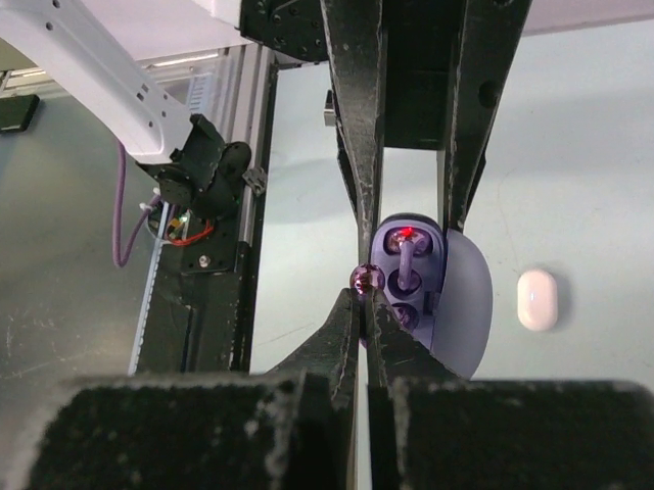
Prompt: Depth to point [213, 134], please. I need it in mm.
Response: 513 millimeters

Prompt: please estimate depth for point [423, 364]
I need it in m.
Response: 0.082 meters

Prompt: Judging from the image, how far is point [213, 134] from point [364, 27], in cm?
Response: 39.4 centimeters

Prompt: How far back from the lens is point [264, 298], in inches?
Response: 21.4 inches

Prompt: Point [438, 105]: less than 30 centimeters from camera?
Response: yes

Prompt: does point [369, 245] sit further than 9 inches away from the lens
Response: no

